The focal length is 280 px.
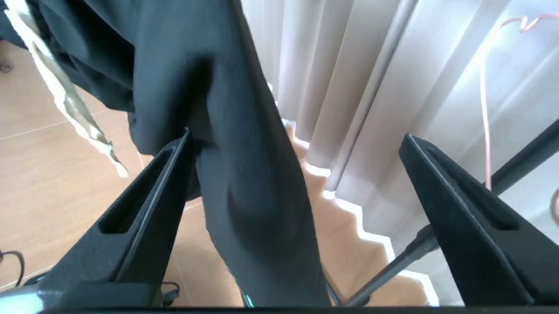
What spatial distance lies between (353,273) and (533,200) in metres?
0.712

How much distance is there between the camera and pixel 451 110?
0.753 metres

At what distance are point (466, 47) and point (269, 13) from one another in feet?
3.475

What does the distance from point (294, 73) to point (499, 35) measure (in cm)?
95.6

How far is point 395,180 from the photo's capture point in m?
1.058

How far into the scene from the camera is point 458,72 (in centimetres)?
70.0

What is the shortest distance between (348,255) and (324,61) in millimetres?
844

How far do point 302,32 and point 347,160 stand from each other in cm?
61.1

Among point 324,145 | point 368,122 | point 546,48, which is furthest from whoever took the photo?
point 324,145

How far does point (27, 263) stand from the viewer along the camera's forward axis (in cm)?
102.3

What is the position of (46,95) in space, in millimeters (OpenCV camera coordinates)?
(-1310, -358, 1563)

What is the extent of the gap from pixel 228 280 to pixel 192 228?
0.293 metres

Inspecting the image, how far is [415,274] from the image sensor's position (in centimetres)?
119.6

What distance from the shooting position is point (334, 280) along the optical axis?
3.838ft

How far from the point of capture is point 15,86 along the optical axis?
158.9 cm

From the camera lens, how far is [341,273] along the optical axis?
1190mm

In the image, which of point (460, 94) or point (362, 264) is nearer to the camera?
point (460, 94)

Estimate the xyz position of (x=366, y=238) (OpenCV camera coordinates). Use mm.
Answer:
(410, 371, 1295)

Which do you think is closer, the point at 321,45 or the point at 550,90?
the point at 550,90

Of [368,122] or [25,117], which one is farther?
[25,117]

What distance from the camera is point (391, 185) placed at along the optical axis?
1083 millimetres

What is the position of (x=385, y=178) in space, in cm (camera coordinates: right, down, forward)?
(43.8, 8.1, 113.7)

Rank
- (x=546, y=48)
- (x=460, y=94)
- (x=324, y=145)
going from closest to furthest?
1. (x=546, y=48)
2. (x=460, y=94)
3. (x=324, y=145)
